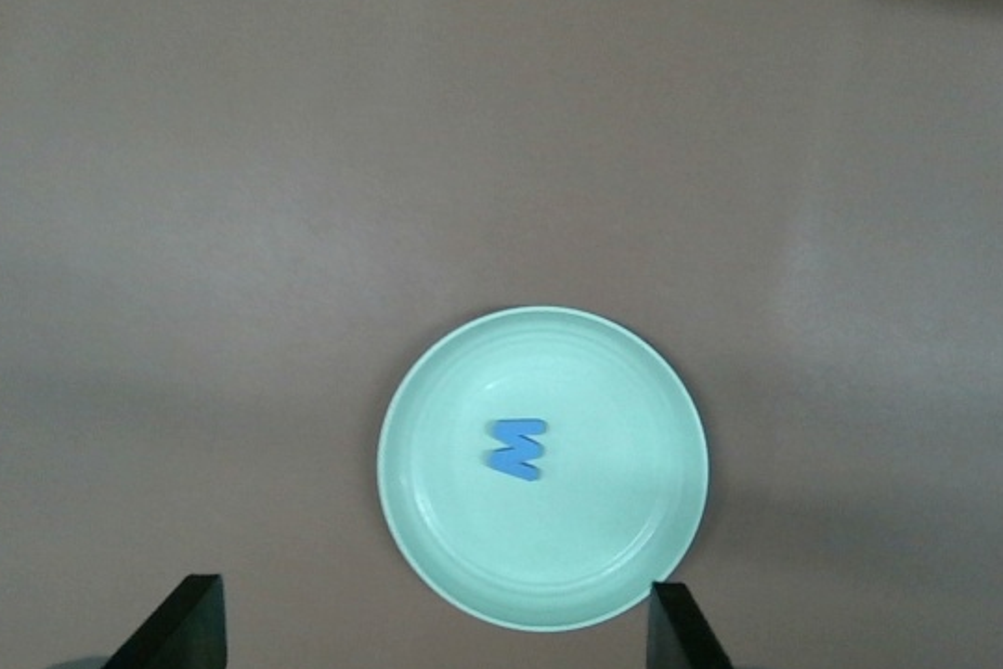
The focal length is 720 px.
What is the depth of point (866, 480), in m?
0.450
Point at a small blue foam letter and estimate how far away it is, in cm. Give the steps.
Pixel: (511, 458)
Endpoints: (513, 475), (520, 419)
Span in the image = √((520 - 513)² + (475 - 419)²) = 56 px
Actual span ≈ 3.5 cm
Distance from the camera = focal length · actual span / span in the image = 720 · 3.5 / 56 = 45.0 cm
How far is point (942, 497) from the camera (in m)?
0.447
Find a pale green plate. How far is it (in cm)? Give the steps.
Pixel: (537, 530)
Endpoints: (428, 583), (657, 354)
Span in the image = √((657 - 428)² + (583 - 354)²) = 324 px
Actual span ≈ 19.9 cm
Distance from the camera = focal length · actual span / span in the image = 720 · 19.9 / 324 = 44.2 cm
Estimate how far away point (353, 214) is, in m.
0.469
